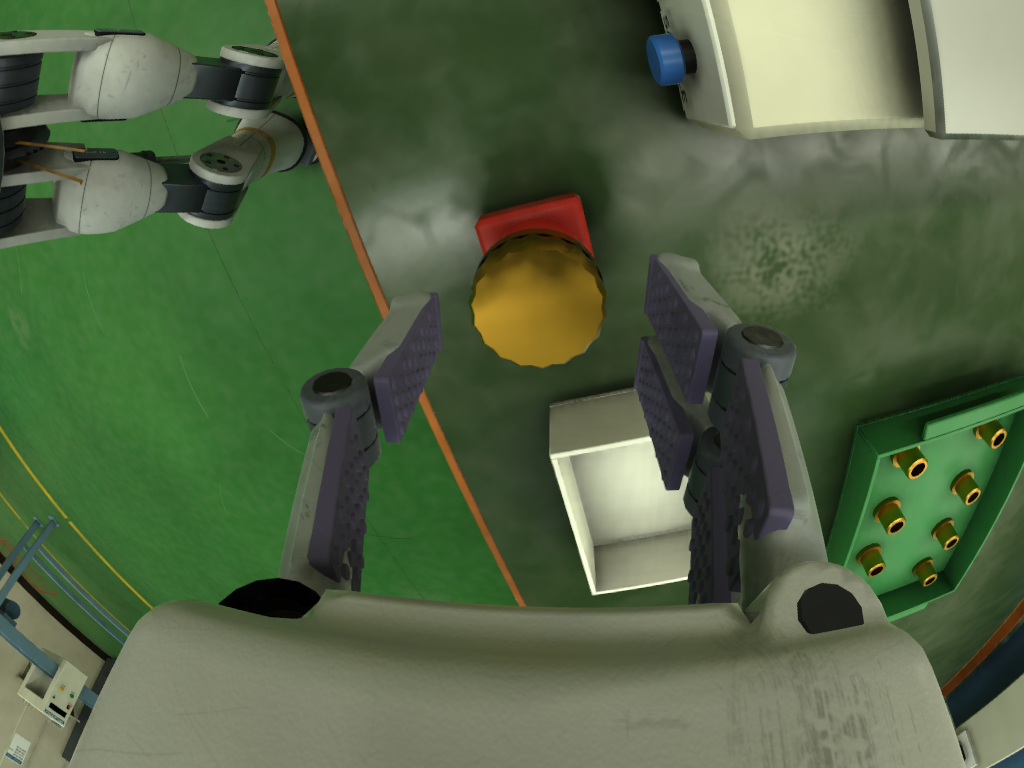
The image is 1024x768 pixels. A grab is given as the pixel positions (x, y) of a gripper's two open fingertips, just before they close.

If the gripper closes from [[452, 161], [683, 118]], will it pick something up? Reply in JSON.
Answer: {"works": false, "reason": "misses"}

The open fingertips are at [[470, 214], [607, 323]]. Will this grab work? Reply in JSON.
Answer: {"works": true}

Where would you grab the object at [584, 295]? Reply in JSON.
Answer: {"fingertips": [[450, 273], [626, 280]]}

